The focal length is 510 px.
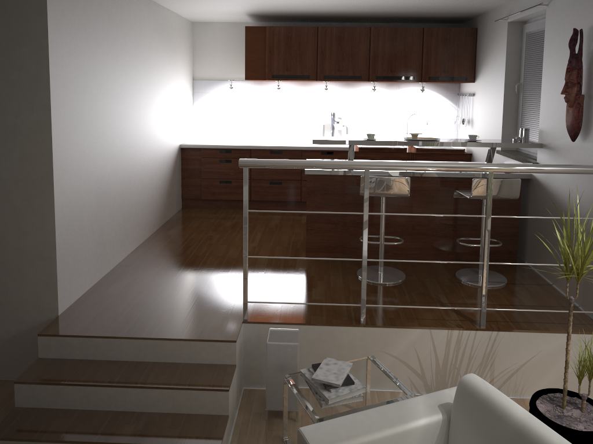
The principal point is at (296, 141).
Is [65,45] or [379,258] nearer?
[65,45]

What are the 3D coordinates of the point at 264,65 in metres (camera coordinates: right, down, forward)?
(-0.38, -0.91, 6.05)

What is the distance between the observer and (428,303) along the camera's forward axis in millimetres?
3563

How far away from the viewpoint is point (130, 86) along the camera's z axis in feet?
14.7

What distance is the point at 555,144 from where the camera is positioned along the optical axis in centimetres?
391

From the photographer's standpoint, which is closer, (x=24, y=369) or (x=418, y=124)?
(x=24, y=369)

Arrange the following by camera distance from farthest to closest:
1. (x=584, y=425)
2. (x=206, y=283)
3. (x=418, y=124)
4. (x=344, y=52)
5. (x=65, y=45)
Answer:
(x=418, y=124) > (x=344, y=52) > (x=206, y=283) > (x=65, y=45) > (x=584, y=425)

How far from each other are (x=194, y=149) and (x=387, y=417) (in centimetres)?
451

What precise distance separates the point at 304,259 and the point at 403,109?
295 cm

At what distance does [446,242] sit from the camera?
4439 mm

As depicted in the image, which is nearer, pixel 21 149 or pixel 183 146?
pixel 21 149

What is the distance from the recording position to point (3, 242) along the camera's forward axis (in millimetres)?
3265

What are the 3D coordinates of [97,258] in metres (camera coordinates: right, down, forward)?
(-1.52, 0.90, 3.88)

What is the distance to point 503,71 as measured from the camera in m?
5.04

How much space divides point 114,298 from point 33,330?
527 millimetres

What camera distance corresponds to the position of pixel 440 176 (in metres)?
4.37

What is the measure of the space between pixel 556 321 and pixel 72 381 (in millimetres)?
2989

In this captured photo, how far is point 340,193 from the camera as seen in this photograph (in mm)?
4437

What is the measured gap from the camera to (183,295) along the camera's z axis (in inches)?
144

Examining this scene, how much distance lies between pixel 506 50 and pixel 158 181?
377cm

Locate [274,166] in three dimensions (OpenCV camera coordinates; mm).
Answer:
(-138, 160, 3147)

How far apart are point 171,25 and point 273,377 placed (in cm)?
404

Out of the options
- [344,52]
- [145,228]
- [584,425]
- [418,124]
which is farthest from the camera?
[418,124]
